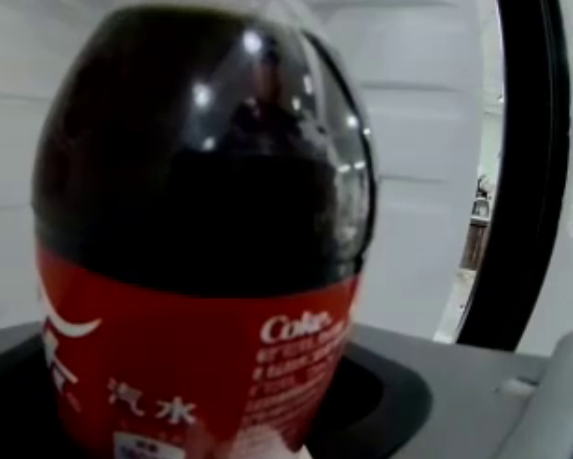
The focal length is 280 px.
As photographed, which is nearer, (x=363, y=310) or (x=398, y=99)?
(x=398, y=99)

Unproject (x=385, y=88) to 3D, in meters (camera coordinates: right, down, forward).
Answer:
(0.048, -0.060, 0.122)

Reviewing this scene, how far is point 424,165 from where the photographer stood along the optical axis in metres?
0.128

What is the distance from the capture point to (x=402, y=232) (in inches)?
5.44

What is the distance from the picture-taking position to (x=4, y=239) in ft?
0.322

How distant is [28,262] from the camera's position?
0.381 feet

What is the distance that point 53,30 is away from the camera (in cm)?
9.0

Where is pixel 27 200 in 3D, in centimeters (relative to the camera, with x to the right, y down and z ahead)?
(-13.5, -1.1, 10.7)

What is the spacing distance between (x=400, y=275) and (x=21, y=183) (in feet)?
0.649

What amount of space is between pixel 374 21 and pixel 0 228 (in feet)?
0.697

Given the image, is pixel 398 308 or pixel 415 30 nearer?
pixel 415 30

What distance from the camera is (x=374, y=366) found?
8.2 centimetres

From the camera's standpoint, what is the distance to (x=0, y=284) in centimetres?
10.1

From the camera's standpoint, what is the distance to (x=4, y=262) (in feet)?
0.331

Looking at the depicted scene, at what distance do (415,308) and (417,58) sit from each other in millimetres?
114

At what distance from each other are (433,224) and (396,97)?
5.9cm
